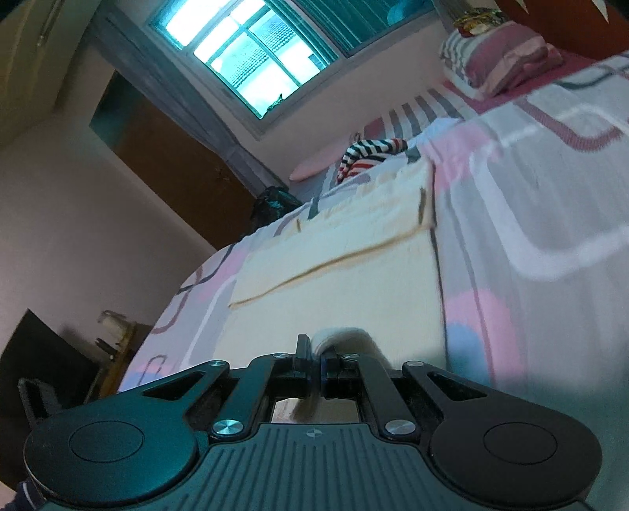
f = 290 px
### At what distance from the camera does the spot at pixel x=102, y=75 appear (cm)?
162.5 centimeters.

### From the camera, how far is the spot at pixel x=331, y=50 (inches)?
61.1 inches.

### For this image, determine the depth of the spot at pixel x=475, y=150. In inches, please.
14.3 inches.

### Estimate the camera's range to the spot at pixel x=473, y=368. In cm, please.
19.2 centimeters.

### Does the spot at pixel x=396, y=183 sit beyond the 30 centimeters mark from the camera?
Yes.

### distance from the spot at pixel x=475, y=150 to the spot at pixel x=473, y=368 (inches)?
12.9 inches.

